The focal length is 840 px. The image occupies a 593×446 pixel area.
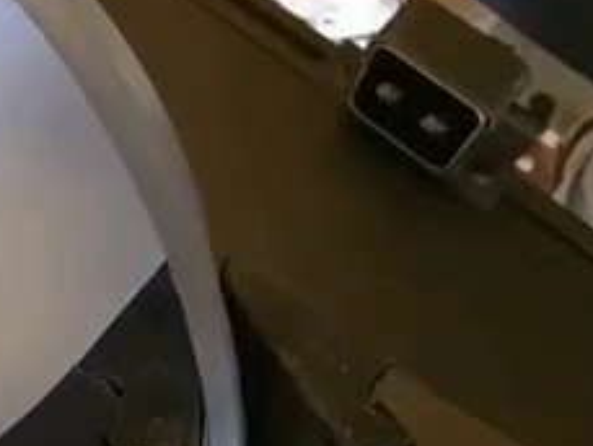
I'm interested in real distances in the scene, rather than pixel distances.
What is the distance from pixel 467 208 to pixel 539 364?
2.24 inches

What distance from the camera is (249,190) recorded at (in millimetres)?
308

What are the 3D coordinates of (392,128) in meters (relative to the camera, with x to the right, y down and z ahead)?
(0.032, -0.034, 0.307)

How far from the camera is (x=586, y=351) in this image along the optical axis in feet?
1.006

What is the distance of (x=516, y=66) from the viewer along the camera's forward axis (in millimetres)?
279

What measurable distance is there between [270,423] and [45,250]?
2.82 inches

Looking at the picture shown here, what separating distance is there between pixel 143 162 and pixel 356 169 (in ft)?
0.764

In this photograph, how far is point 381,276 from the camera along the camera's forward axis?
305 millimetres

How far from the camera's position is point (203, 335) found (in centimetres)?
8.4

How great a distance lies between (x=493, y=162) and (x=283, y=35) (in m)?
0.092

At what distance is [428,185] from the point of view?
318mm

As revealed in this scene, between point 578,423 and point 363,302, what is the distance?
7.7 cm

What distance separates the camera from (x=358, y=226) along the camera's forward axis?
30.9cm

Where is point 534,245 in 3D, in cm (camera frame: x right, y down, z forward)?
(8.1, 0.7, 31.6)

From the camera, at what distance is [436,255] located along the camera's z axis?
310mm

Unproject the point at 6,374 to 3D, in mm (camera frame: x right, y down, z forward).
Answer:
(-51, 27, 143)

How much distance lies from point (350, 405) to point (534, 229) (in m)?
0.260

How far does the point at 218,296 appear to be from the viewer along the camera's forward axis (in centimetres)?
8.9
